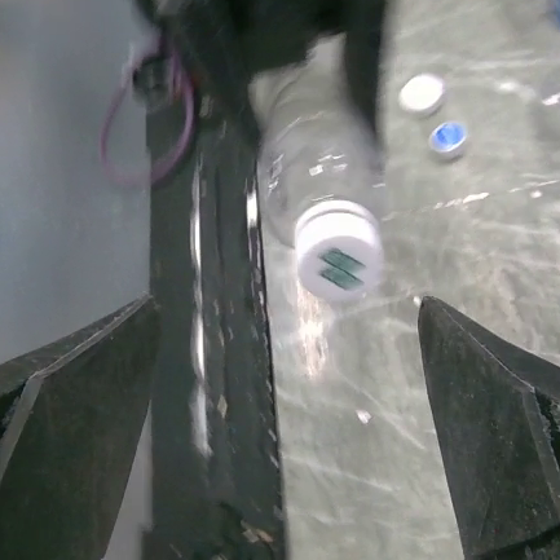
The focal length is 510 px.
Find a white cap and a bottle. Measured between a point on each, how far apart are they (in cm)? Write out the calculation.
White cap: pixel (339, 250), depth ≈ 17.2 cm
Bottle: pixel (321, 172), depth ≈ 19.7 cm
Offset across the image ≈ 3.0 cm
Depth offset = 19.7 - 17.2 = 2.5 cm
Total distance = sqrt(offset across the image^2 + depth offset^2) = sqrt(3.0^2 + 2.5^2) = 3.9 cm
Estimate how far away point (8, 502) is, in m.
0.075
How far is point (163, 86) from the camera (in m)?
0.603
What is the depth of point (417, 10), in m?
0.559
